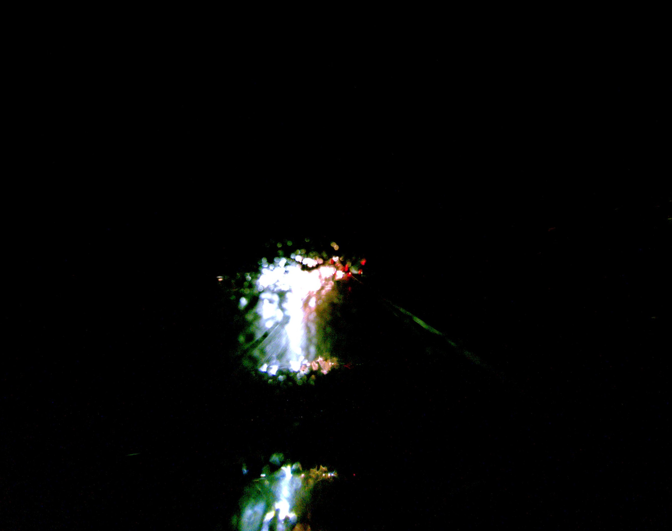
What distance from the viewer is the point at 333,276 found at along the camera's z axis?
2261cm

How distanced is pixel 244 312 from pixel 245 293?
645 centimetres

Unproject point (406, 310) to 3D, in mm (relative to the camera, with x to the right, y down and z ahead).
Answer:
(2119, 1476, 8060)

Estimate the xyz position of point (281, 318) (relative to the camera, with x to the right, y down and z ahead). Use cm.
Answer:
(-166, 150, 704)

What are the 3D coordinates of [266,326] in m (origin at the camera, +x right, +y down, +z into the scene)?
(-1.93, 1.60, 6.54)

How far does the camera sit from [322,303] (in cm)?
1021

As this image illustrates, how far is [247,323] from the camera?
6.81m

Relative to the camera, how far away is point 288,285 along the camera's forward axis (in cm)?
1583

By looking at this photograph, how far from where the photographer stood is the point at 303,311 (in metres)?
8.47

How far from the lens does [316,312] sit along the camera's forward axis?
26.9ft

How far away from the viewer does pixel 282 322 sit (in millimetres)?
6864

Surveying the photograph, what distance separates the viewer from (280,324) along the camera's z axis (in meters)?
6.56

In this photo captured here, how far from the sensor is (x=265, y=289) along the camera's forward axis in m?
15.6

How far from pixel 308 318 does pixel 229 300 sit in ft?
18.0
